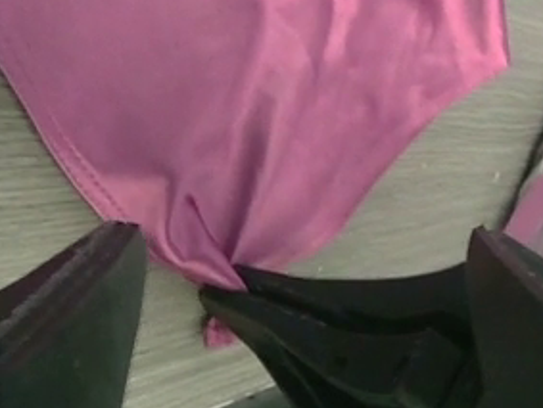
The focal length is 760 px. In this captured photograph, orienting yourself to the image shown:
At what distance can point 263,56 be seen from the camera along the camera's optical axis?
0.278 m

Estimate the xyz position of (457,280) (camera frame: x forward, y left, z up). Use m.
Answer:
(0.224, -0.056, -0.023)

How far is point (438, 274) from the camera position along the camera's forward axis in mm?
236

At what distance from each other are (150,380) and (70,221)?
0.281 ft

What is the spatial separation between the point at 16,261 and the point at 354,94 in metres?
0.166

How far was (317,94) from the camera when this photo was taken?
1.024 feet

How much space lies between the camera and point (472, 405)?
19.5 cm

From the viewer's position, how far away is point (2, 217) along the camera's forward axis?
0.721ft

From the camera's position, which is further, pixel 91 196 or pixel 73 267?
pixel 91 196

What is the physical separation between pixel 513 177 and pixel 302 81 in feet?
0.910

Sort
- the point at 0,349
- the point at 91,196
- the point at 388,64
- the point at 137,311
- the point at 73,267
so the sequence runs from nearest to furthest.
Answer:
the point at 0,349, the point at 73,267, the point at 137,311, the point at 91,196, the point at 388,64

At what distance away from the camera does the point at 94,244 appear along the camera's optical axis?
13.3 centimetres

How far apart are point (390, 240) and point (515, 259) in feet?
0.971

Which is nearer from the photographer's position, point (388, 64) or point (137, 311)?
point (137, 311)

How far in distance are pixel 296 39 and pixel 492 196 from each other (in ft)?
0.875

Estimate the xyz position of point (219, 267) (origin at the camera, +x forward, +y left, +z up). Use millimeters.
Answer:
(287, 19, -23)

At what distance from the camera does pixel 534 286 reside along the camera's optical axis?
10.4 cm

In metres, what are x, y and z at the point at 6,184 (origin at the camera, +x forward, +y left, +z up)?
(0.217, 0.074, 0.006)

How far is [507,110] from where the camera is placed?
47.7 centimetres

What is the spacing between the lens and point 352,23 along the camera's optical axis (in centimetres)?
31.5

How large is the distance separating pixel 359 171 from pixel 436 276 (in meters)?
0.129

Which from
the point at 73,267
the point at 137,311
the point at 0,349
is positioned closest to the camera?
the point at 0,349

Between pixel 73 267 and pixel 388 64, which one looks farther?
pixel 388 64
